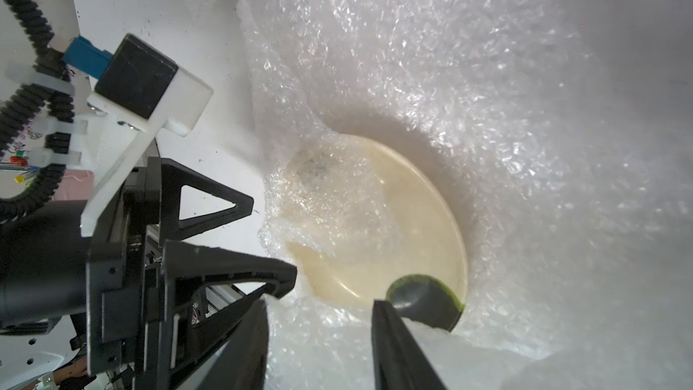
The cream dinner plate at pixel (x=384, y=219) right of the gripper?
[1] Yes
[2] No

1

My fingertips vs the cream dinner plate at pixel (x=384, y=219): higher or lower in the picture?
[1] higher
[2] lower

2

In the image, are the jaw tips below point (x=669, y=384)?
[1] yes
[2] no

2

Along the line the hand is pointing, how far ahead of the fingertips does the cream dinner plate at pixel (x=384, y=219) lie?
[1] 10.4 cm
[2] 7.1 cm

1

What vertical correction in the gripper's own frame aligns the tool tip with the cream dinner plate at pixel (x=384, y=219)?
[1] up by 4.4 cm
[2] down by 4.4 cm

2

